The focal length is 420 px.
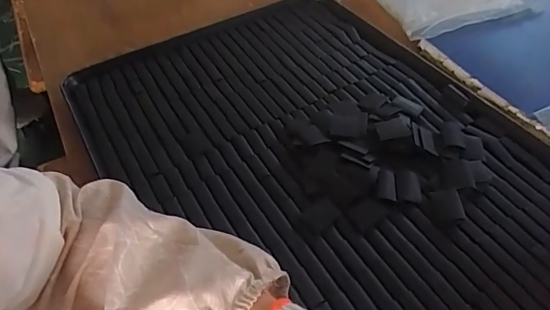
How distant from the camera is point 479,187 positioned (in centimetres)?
39.9

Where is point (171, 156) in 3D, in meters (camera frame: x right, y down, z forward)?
(-0.108, 0.001, 0.445)

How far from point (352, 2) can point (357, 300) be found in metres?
0.467

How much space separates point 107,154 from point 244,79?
18.0cm

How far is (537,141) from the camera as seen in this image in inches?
17.32

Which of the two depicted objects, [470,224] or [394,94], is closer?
[470,224]

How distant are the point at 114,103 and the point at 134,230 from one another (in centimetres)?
24.3

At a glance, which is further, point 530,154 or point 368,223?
point 530,154

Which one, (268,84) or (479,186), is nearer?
(479,186)

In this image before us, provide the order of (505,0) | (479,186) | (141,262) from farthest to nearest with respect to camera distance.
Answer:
(505,0)
(479,186)
(141,262)

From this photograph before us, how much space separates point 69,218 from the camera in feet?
0.997

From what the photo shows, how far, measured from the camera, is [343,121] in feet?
1.475

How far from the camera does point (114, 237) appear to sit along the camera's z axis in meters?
0.295

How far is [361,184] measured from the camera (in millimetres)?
400

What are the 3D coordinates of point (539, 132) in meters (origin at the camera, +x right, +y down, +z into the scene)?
(0.281, -0.024, 0.447)

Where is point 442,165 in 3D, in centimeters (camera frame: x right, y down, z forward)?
(16.4, 1.0, 41.5)

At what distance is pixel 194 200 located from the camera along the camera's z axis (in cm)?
40.5

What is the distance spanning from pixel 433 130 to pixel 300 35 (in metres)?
0.232

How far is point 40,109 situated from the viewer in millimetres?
1423

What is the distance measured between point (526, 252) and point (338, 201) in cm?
16.3

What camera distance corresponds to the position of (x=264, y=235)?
1.259 feet

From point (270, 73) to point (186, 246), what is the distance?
28.4cm

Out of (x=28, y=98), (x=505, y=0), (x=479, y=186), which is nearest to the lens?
(x=479, y=186)
